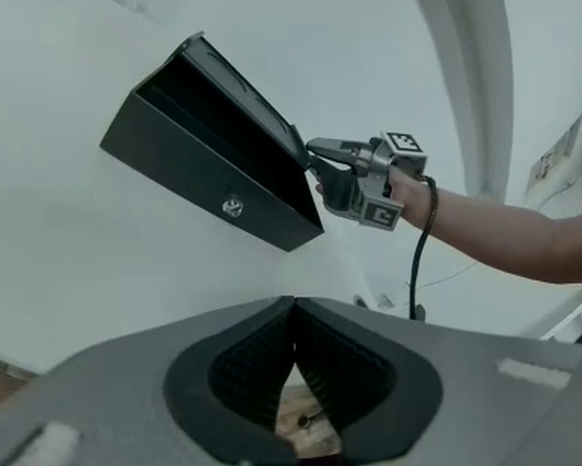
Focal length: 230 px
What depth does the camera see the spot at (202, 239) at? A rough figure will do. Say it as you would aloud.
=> seven inches
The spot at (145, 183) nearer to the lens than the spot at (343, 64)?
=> yes
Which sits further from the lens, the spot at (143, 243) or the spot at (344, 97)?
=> the spot at (344, 97)
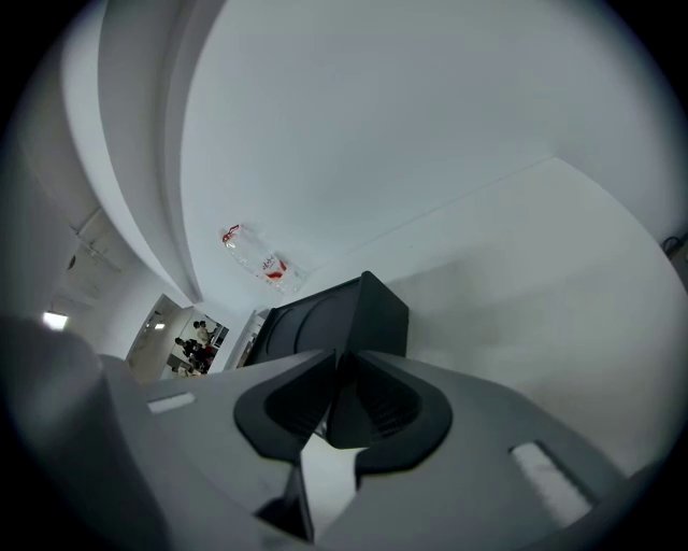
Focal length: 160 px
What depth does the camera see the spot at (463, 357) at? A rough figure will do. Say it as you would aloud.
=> four inches
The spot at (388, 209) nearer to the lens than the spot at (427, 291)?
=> no
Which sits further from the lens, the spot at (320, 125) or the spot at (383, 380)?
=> the spot at (320, 125)
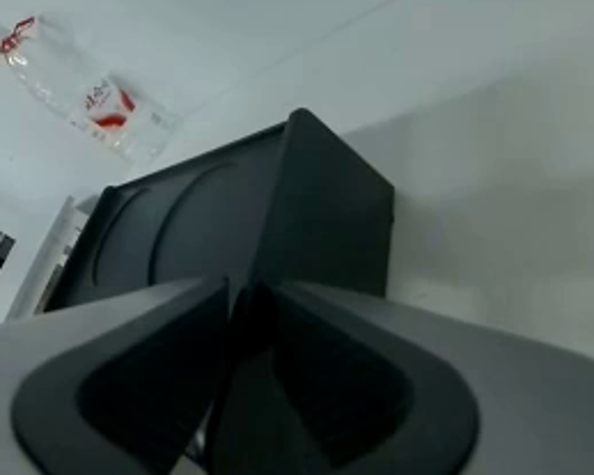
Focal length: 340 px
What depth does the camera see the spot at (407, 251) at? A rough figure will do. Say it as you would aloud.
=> seven inches
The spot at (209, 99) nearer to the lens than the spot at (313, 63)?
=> no
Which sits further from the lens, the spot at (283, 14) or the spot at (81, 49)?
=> the spot at (81, 49)
